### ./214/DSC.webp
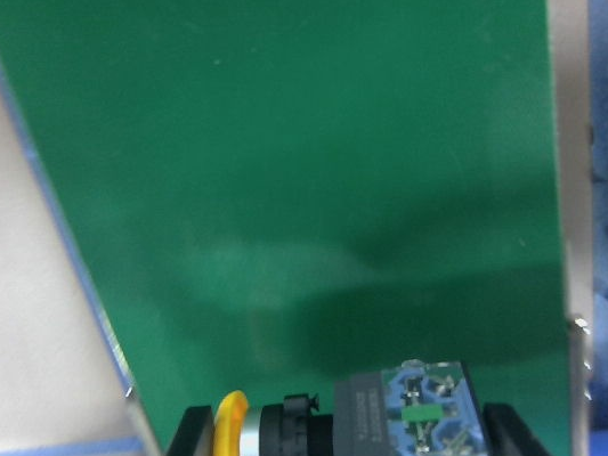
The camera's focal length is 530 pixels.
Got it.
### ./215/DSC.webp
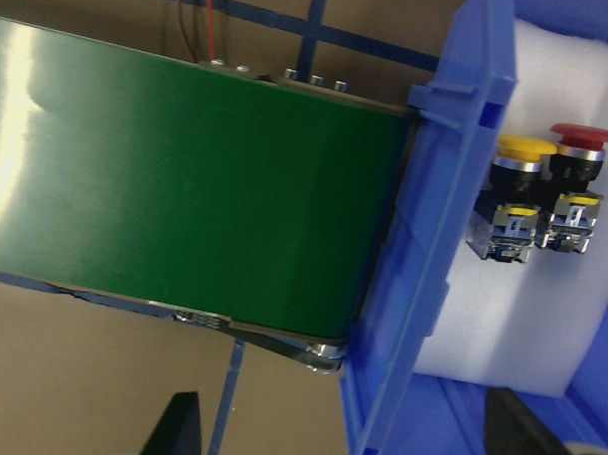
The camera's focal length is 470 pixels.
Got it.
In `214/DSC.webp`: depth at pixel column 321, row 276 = 20.2 centimetres
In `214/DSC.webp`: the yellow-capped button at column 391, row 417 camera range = 14.1 centimetres
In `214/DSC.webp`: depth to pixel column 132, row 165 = 19.0 centimetres
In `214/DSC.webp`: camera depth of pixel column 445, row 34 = 17.1 centimetres
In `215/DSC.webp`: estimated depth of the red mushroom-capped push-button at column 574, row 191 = 29.5 centimetres
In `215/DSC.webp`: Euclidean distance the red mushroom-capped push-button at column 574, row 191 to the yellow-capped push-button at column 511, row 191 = 3.9 centimetres
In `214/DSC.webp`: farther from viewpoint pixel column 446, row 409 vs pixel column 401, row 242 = pixel column 401, row 242
